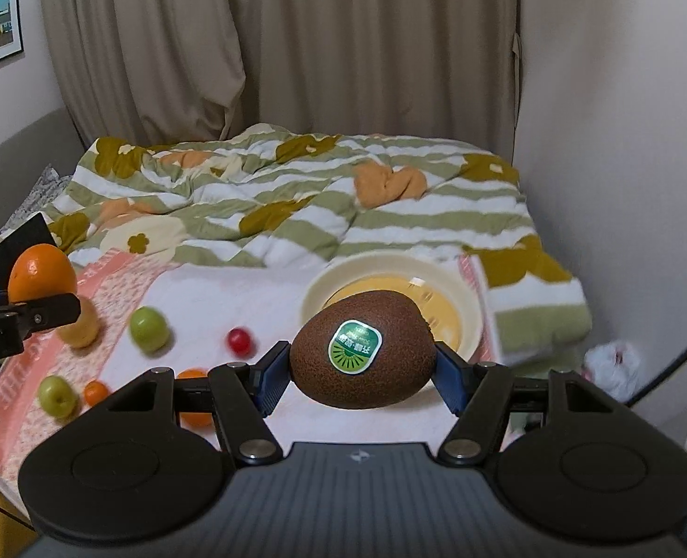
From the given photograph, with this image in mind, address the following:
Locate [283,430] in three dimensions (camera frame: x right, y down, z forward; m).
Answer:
(-0.058, 0.147, 0.312)

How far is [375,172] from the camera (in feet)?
3.228

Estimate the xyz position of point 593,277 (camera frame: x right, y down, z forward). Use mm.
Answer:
(659, 2, 751)

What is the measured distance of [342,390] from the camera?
12.0 centimetres

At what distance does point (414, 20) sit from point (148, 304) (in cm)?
131.9

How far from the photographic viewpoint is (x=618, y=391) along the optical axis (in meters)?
0.540

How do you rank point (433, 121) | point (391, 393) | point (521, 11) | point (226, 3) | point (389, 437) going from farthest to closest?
point (433, 121) → point (226, 3) → point (521, 11) → point (389, 437) → point (391, 393)

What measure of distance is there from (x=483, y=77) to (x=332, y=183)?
2.755 ft

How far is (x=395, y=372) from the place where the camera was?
0.118 metres

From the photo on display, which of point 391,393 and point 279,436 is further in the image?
point 279,436

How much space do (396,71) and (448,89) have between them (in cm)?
23.9

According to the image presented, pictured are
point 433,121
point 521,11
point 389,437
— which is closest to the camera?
point 389,437

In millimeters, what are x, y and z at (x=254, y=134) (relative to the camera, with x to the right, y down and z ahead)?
(-362, -574, 1287)

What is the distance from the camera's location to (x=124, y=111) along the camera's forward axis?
1.290 meters

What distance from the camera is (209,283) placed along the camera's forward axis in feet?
1.545

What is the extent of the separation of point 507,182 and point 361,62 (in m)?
0.766

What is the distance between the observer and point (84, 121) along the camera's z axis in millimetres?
1288

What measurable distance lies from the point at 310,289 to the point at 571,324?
0.438 meters

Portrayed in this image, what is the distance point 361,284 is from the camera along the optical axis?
1.437ft

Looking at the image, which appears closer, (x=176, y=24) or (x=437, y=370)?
(x=437, y=370)

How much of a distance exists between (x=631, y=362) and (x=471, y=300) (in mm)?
526

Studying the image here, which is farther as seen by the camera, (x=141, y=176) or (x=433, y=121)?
(x=433, y=121)

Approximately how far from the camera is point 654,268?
0.500 metres
